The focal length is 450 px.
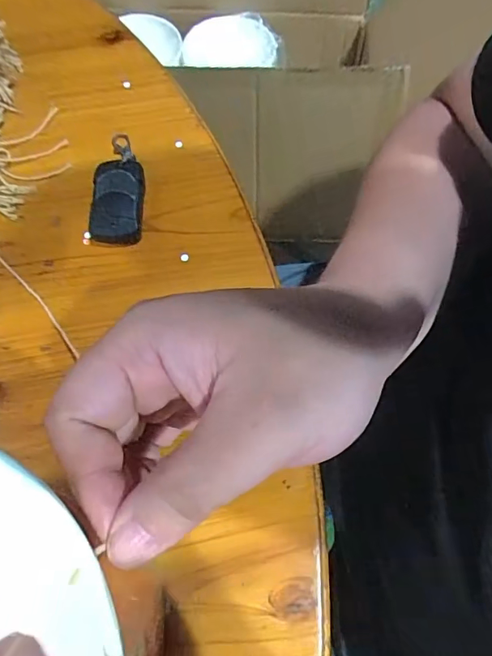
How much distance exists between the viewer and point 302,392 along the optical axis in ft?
0.458

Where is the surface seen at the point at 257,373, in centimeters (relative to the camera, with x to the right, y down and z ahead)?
(0.4, 1.4, 14.0)

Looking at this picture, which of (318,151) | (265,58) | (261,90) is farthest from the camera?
(265,58)

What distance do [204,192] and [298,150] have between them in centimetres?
29.7

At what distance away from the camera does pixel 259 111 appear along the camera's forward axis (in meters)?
0.543

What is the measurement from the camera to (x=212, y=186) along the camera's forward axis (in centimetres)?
33.9

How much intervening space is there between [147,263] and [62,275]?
0.191 ft

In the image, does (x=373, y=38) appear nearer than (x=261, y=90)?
No

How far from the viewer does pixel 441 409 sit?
0.282m

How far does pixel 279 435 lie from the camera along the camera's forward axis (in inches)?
5.31

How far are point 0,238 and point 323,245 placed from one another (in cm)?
46.2

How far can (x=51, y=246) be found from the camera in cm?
32.4

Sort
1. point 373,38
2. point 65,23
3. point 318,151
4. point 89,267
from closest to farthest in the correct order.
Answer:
point 89,267
point 65,23
point 318,151
point 373,38

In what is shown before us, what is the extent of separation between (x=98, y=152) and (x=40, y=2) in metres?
0.163

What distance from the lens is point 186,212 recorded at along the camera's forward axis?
1.098ft

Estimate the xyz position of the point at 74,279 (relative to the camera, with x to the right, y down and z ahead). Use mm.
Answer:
(-116, -32, 314)

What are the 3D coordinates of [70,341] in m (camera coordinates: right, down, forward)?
(-0.112, 0.010, 0.292)

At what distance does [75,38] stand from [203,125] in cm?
14.2

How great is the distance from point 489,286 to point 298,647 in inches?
9.22

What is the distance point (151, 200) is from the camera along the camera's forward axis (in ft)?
1.093

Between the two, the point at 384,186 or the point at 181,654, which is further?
the point at 384,186

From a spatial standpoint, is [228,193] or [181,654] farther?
[228,193]

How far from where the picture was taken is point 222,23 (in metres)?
0.846
